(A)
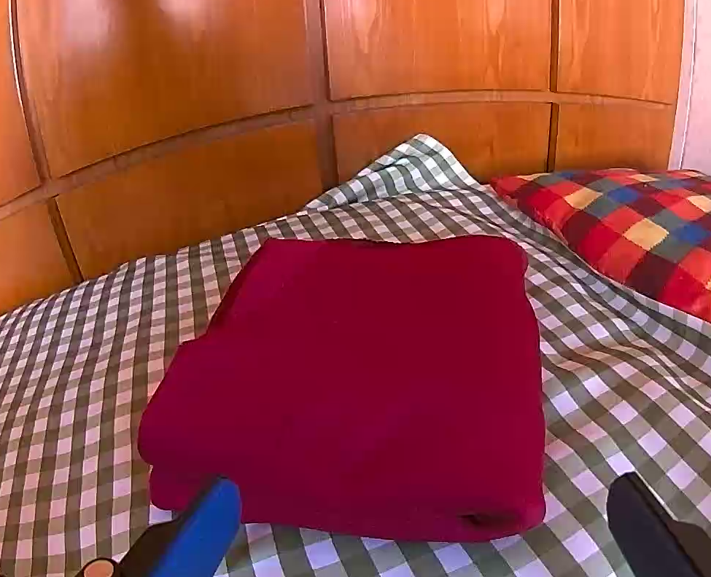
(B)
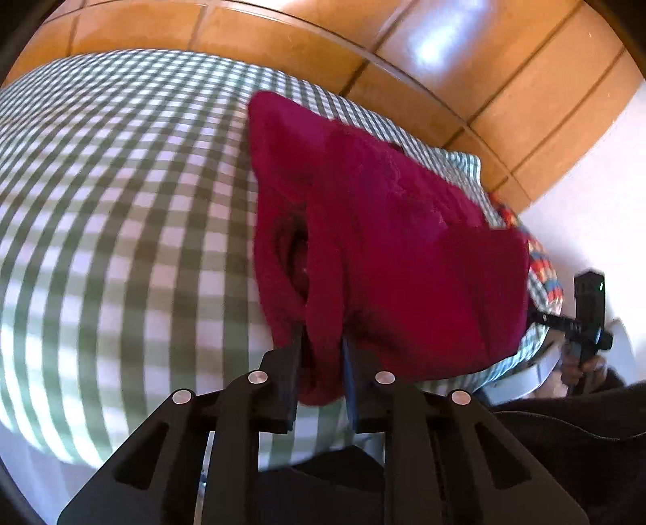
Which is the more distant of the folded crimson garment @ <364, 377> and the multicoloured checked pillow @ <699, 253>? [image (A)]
The multicoloured checked pillow, by depth.
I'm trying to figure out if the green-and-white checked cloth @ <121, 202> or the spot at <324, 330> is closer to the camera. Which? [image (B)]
The spot at <324, 330> is closer to the camera.
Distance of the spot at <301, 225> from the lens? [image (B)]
Somewhere near 15.5 cm.
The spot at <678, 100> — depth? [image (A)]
I'd estimate 62.3 cm.
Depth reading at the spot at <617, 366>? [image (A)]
Estimated at 25.6 cm.
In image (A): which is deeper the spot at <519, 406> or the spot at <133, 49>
The spot at <133, 49> is further away.
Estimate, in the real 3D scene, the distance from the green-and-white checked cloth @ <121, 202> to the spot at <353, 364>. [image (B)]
Somewhere around 19.3 cm.
